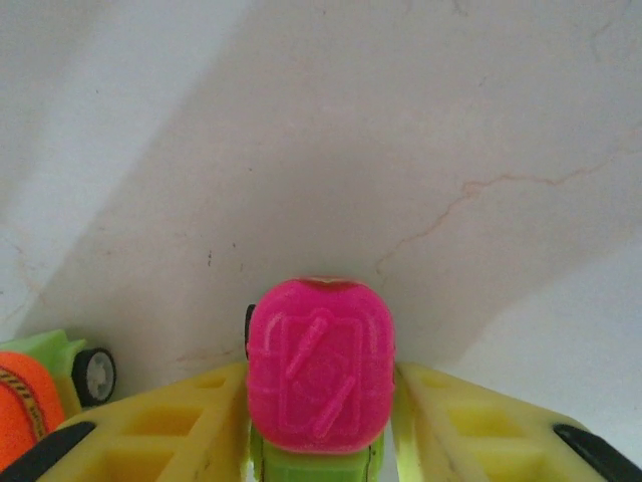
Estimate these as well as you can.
> How far do I shift left or right to line up with the orange-topped truck seen at column 25, row 402? Tell me briefly.
5.2 cm left or so.
> Which way, up or down in its own camera frame, should the end effector shift to point directly at the pink-topped truck seen at column 319, row 376? Tell me briefly.
Needs to go up.
> Which way is the pink-topped truck seen at column 319, row 376 from the fingertips, left or right, and how far? Tell me briefly.
Looks like 0.1 cm left.
